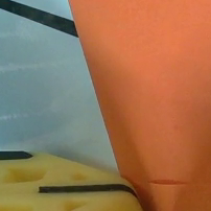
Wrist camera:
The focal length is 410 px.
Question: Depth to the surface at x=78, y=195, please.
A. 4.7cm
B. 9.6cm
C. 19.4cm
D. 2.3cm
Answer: B.

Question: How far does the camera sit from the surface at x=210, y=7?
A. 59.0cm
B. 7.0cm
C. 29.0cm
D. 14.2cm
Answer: B.

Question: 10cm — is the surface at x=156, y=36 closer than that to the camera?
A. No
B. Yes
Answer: B.

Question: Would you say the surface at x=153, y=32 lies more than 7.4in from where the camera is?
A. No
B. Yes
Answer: A.

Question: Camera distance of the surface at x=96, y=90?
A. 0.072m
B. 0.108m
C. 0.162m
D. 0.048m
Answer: B.

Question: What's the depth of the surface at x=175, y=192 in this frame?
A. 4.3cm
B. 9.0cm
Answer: B.

